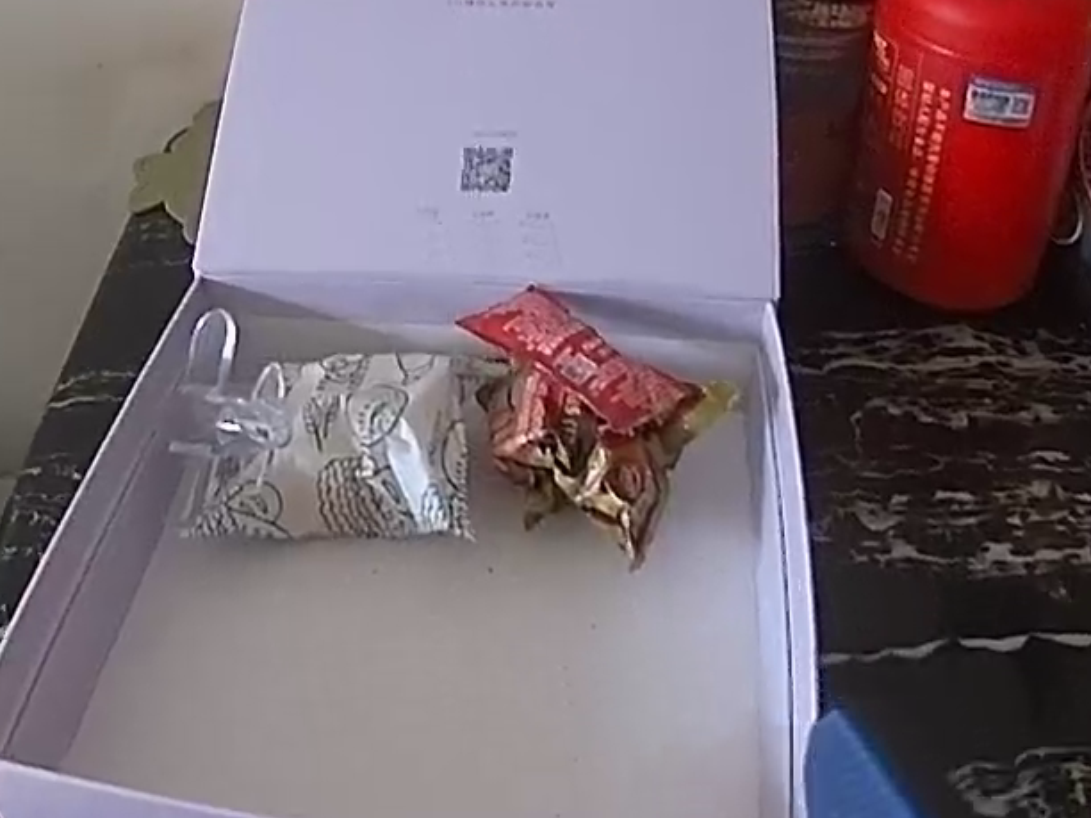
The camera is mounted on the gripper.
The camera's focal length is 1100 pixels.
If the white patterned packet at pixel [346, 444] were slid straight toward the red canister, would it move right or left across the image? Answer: Right
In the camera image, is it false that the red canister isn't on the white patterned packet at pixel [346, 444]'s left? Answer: No
